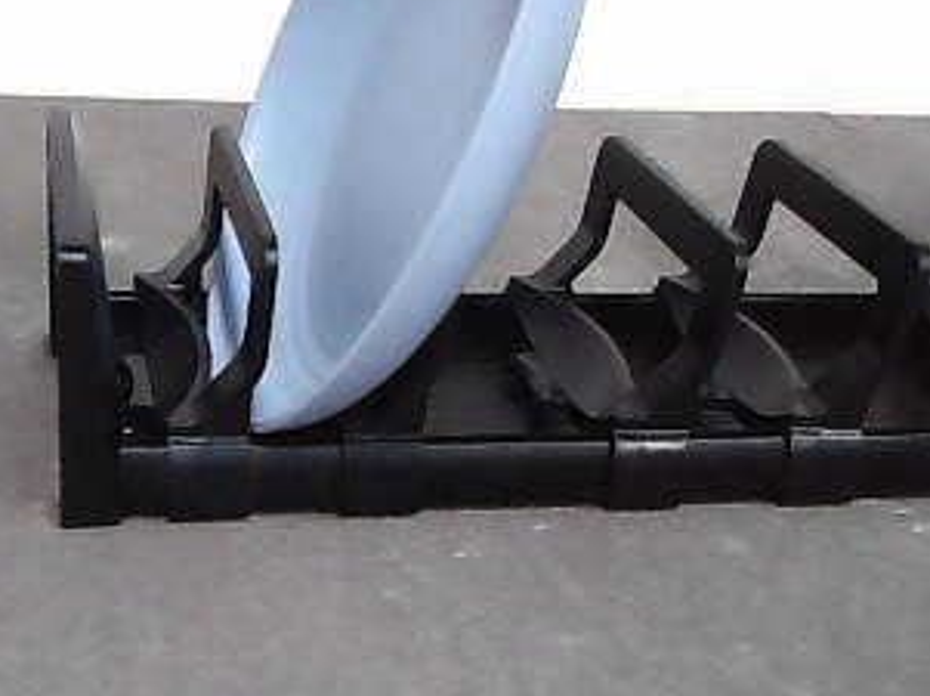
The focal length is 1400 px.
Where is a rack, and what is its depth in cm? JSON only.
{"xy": [690, 388], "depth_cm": 40.7}
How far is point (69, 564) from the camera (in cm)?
36.8
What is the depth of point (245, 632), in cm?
35.0
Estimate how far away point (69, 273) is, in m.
0.346
